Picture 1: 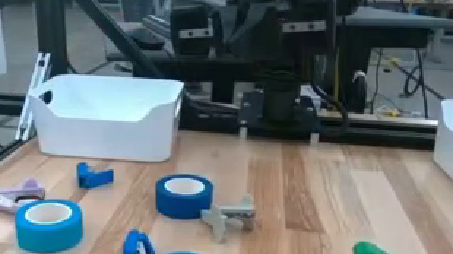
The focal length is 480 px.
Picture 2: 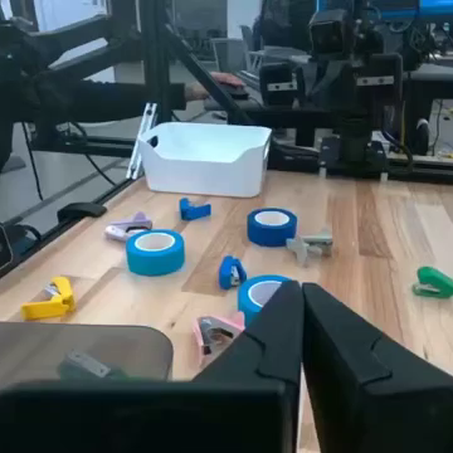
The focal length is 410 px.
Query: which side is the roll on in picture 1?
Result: left
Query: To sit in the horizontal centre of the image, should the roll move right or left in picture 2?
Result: right
